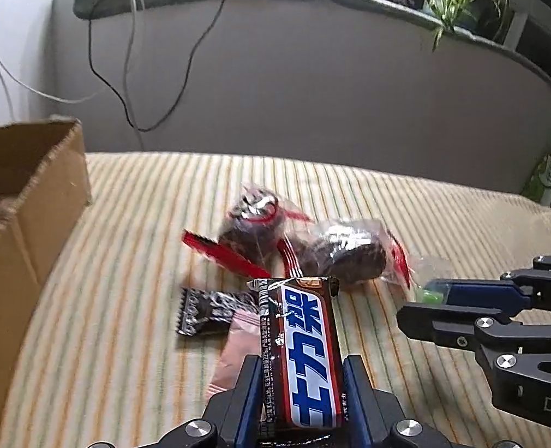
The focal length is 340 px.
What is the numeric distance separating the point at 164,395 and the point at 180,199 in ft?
0.487

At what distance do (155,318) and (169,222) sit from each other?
3.07 inches

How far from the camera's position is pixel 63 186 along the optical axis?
180 millimetres

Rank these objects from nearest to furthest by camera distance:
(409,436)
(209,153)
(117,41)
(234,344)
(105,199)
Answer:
(409,436) < (234,344) < (105,199) < (117,41) < (209,153)

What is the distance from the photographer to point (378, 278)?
0.198m

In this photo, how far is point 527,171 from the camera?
76.8 cm

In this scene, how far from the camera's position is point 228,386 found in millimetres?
137

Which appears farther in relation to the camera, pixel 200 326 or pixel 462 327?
pixel 200 326

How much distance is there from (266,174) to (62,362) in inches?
8.36

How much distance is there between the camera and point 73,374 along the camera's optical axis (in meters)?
0.130

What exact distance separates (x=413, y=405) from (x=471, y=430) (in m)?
0.038

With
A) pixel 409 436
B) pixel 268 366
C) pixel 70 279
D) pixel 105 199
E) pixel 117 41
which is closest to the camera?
pixel 409 436

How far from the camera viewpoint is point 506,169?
75.6 cm

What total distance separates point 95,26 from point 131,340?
0.562 m

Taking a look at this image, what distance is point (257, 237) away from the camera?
18.4 centimetres

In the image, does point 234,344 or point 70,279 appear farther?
point 70,279

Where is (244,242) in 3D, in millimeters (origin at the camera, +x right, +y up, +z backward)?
(-17, -10, -182)

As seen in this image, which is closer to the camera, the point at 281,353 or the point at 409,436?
the point at 409,436

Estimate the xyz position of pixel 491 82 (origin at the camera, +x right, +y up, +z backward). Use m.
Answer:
(0.469, 0.343, -0.594)

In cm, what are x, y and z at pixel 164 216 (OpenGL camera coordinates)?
(-7.8, 0.7, -22.7)

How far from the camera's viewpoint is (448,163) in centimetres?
73.0

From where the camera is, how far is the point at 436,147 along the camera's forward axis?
27.51 inches

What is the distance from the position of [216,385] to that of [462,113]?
2.465ft
